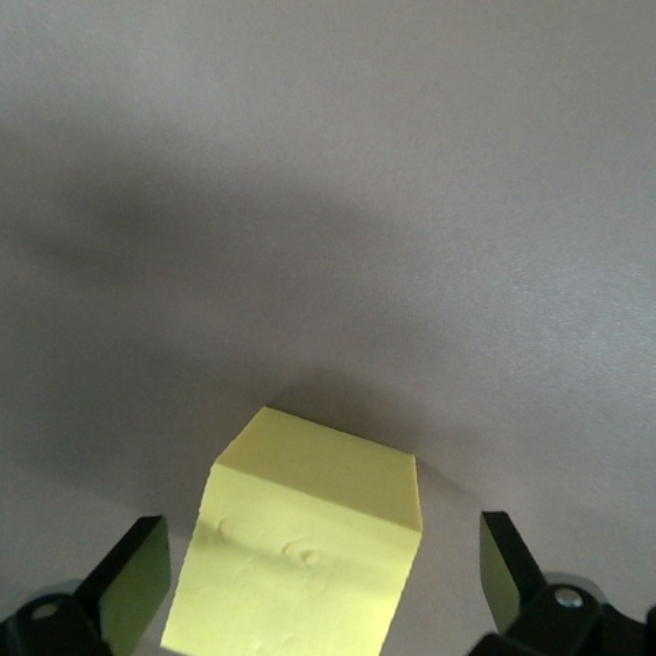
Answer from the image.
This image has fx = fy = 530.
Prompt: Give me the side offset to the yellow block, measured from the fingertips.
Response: 4 mm left or so.

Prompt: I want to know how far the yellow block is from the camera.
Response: Roughly 145 mm from the viewpoint.

